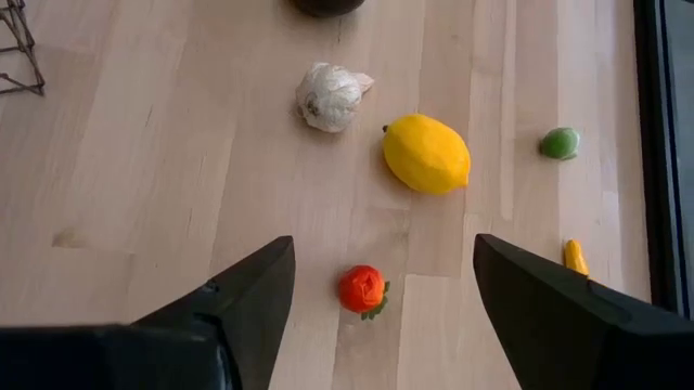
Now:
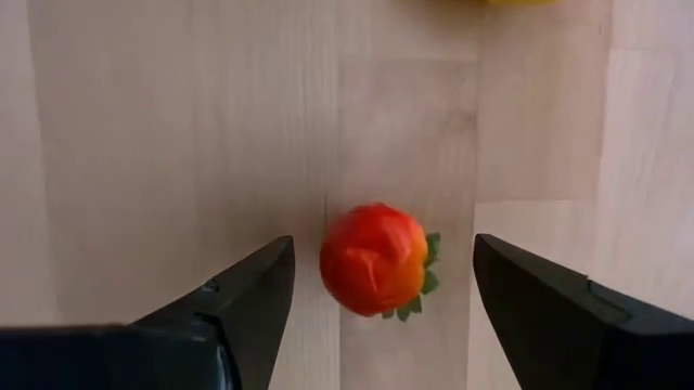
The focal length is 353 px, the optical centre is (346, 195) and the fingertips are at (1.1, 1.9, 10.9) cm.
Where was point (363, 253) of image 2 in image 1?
[359, 282]
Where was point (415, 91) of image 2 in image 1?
[383, 220]
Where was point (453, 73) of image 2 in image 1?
[399, 215]
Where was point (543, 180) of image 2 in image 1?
[436, 266]
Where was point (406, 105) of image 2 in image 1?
[379, 226]
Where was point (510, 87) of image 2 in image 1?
[423, 224]
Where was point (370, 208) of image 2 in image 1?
[363, 266]
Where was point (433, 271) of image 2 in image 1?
[386, 295]
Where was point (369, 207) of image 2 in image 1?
[362, 266]
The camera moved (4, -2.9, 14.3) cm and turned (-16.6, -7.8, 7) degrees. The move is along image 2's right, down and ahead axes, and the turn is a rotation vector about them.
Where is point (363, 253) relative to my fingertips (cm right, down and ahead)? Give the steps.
Same point in image 1: (359, 282)
Lens distortion: small
Without the rotation = (359, 282) rotated by (16.6, 7.8, -7) degrees = (411, 173)
Shift in y = 173 - 253 = -80 px
Pixels from centre = 173 - 195 = -22 px
Depth = (focal length × move down - pixels from centre × move ahead) / shift = (353 × (-2.9) - (-22) × 14.3) / (-80) = (-1023.7 - (-314.6)) / (-80) = -709.1 / (-80) = 8.9 cm
Right of the camera = (x - centre x) × depth / focal length = (363 - 346) × 8.9 / 353 = 0.4 cm
Down from the camera = (y - centre y) × depth / focal length = (253 - 195) × 8.9 / 353 = 1.5 cm
Offset = (right, down, depth) - fingertips = (0.4, 1.5, 8.9) - (1.1, 1.9, 10.9) = (-0.7, -0.4, -2.0) cm
Between the fingers? maybe
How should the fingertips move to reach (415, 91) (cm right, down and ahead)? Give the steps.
Same point in image 1: (383, 220)
Lens distortion: small, but the point shifts too little to triangulate reliably
Depth by eye ≈ 11.8 cm
Right of the camera = (x - centre x) × depth / focal length = (415 - 346) × 11.8 / 353 = 2.3 cm
Down from the camera = (y - centre y) × depth / focal length = (91 - 195) × 11.8 / 353 = -3.5 cm
Offset = (right, down, depth) - fingertips = (2.3, -3.5, 11.8) - (1.1, 1.9, 10.9) = (1.2, -5.4, 0.9) cm
Between the fingers? no
